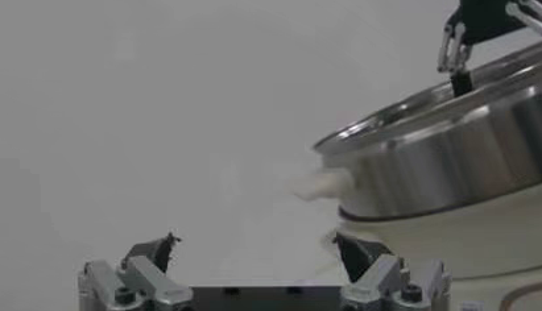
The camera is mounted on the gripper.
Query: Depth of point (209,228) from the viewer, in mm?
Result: Approx. 693 millimetres
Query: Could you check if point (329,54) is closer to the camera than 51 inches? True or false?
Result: True
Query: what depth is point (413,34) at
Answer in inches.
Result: Approx. 32.1 inches
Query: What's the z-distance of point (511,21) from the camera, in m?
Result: Approx. 0.442 metres
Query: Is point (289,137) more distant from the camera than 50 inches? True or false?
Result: False
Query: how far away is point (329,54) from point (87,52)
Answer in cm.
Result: Approx. 39.5 centimetres
